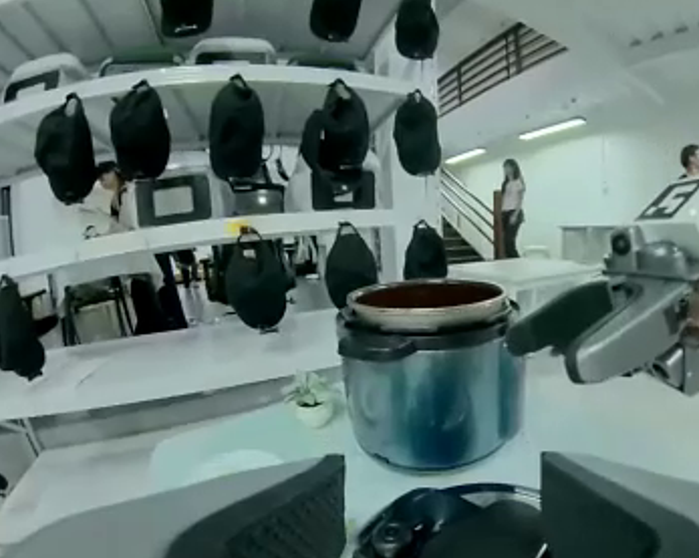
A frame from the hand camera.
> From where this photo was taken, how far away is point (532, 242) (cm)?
438.9
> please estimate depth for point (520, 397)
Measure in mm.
326
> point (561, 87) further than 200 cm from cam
Yes.
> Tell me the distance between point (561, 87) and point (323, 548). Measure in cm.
476.3
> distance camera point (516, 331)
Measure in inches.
7.8
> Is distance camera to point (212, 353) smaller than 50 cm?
No.
